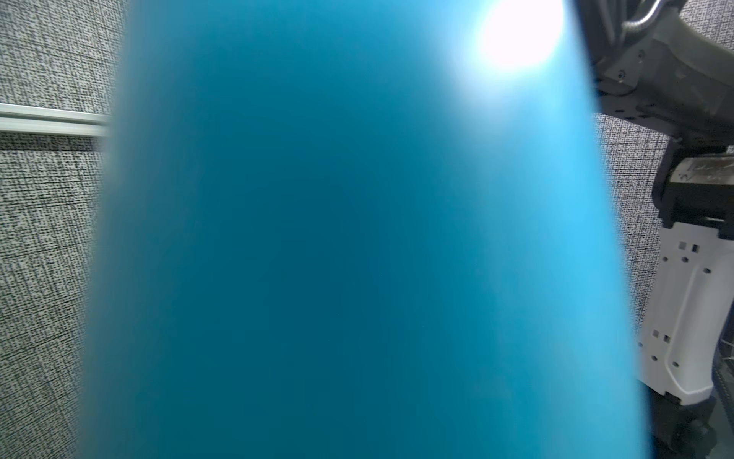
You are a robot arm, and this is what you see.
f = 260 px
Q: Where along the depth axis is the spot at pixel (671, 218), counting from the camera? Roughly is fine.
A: 0.27 m.
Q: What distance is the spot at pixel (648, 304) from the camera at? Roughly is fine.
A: 0.30 m.
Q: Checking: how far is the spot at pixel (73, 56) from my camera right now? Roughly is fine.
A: 0.36 m.
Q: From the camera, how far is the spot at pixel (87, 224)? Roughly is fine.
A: 0.39 m.
